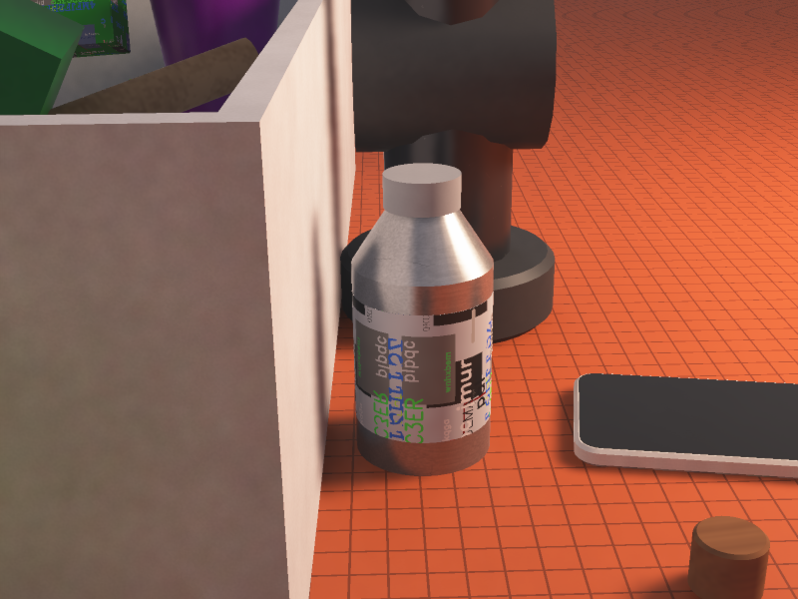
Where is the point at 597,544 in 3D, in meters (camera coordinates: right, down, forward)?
(0.070, 0.087, 0.376)

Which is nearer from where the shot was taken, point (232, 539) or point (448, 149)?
point (232, 539)

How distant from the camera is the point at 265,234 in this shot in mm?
250

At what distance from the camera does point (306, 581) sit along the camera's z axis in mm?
343

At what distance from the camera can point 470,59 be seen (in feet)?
1.61

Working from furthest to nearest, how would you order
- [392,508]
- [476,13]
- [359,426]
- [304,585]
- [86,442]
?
[476,13]
[359,426]
[392,508]
[304,585]
[86,442]

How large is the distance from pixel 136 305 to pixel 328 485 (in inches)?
6.98

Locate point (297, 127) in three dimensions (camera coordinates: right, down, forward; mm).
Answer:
(-32, -55, 337)

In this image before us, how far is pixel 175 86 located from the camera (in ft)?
1.78

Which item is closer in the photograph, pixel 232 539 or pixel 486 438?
pixel 232 539

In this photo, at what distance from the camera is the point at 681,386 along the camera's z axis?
18.56 inches

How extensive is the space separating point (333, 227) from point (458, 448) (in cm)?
15.7

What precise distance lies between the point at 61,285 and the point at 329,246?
0.25m

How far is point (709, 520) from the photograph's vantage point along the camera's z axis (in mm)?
352

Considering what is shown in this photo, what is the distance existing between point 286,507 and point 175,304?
66 millimetres

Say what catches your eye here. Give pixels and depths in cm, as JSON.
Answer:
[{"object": "bottle", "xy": [422, 328], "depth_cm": 39.6}]

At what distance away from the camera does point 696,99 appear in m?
1.11

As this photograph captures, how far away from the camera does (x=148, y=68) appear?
817mm
